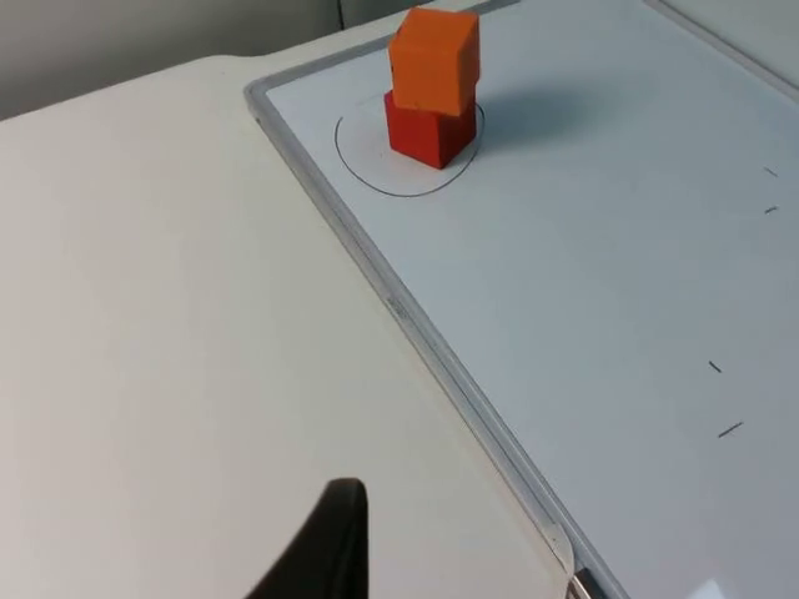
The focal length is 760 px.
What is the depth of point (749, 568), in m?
0.377
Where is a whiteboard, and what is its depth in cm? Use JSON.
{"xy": [597, 281], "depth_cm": 50.2}
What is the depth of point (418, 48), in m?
0.516
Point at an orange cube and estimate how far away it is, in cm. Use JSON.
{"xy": [433, 50], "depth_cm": 51.1}
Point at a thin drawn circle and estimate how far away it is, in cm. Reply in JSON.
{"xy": [478, 137], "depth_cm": 60.8}
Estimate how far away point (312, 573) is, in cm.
8.3
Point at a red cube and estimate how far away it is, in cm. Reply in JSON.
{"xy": [431, 137], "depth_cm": 56.6}
